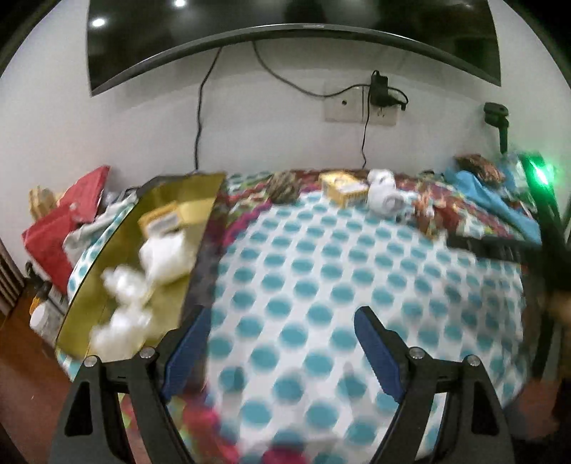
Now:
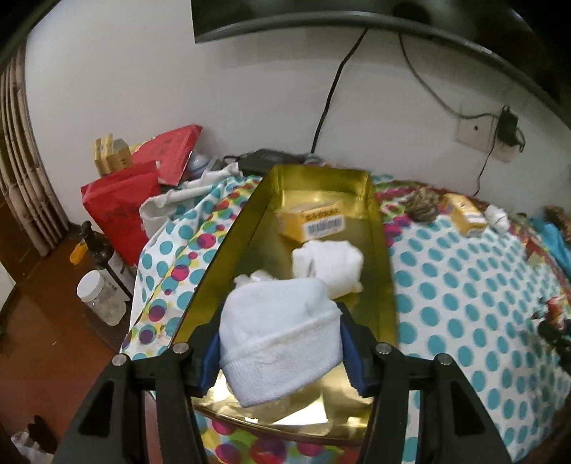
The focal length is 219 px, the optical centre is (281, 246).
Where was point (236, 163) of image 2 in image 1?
[134, 193]
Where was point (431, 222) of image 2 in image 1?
[295, 201]
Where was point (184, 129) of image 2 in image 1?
[96, 171]
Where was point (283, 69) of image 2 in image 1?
[162, 102]
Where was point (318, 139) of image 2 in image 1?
[198, 156]
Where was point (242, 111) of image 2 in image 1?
[137, 146]
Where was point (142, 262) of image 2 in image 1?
[69, 287]
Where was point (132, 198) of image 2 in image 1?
[57, 237]
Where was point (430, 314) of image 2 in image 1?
[273, 280]
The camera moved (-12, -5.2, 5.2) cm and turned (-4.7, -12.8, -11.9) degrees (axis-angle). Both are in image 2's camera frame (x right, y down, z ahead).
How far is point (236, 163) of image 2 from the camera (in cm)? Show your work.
In image 1: (134, 193)
Lens distortion: too large to triangulate
Depth ≈ 42.8 cm
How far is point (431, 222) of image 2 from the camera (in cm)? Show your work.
In image 1: (295, 201)
Lens distortion: too large to triangulate
Depth ≈ 29.6 cm
